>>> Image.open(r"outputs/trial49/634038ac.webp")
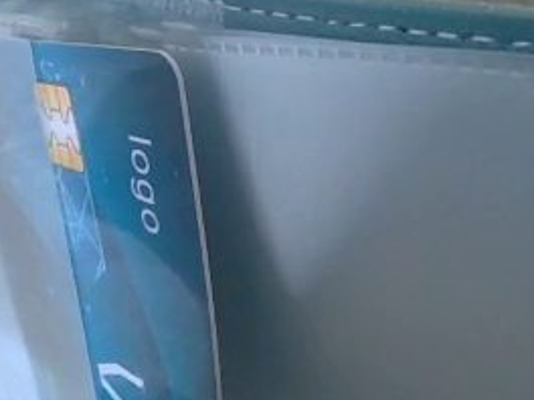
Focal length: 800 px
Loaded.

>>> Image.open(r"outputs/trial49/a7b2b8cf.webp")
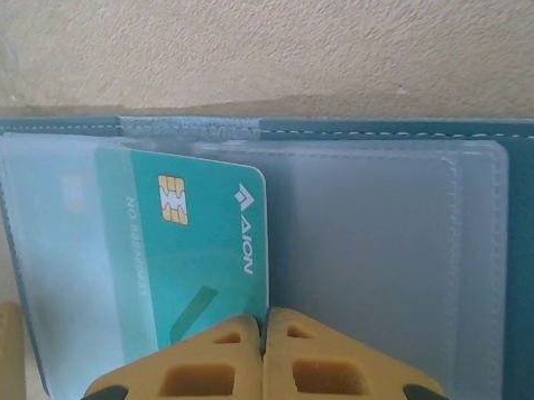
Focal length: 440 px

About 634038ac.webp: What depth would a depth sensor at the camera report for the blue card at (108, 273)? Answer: 10.1cm.
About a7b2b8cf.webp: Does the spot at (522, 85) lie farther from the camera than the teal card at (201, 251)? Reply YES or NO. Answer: NO.
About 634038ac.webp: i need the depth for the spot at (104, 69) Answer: 8.6cm.
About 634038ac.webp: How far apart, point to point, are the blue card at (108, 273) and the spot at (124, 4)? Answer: 3.4cm.
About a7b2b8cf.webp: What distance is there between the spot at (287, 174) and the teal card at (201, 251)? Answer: 2.7cm.
